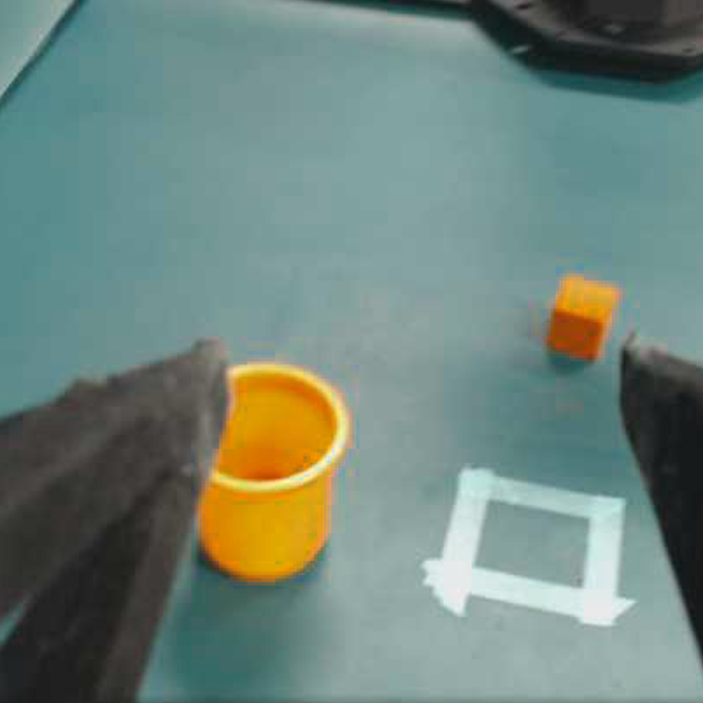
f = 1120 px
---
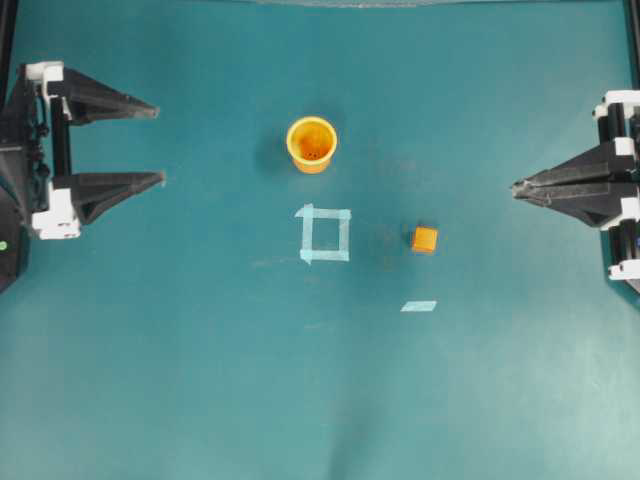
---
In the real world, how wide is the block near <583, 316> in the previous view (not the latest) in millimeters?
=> about 27 millimetres
